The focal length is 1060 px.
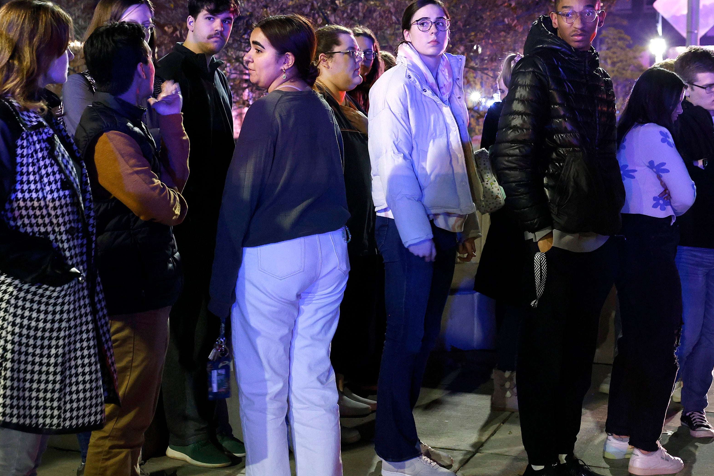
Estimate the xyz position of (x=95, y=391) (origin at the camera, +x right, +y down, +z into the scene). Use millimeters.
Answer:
(-838, 492, 3460)

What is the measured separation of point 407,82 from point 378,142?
0.31 meters

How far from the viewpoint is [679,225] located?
5.56 metres

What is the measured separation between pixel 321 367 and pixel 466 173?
1194mm

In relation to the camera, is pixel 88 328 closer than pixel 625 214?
Yes

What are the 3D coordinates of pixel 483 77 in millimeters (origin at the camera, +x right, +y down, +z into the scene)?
(3379, -4282, 28061)

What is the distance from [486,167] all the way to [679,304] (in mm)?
1517

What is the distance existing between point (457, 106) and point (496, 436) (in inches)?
67.9

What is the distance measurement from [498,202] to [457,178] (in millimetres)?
819

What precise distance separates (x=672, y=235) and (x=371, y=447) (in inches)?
71.6

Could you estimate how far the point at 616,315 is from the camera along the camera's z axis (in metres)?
6.79

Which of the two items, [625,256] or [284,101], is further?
[625,256]

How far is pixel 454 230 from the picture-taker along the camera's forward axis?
4.86m

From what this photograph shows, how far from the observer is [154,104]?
429 cm

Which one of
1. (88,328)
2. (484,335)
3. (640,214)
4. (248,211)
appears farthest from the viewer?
(484,335)

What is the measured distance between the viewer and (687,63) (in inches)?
220

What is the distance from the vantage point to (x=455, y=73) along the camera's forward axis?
5121 millimetres

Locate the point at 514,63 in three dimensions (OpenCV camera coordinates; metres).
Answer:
(0.89, -0.98, 5.92)

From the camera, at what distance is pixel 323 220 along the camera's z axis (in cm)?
411

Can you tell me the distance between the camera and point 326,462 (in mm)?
4250

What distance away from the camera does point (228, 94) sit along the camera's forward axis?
5285mm

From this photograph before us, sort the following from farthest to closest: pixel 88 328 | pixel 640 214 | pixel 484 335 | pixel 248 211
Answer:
pixel 484 335, pixel 640 214, pixel 248 211, pixel 88 328

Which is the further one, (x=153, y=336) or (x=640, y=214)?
(x=640, y=214)
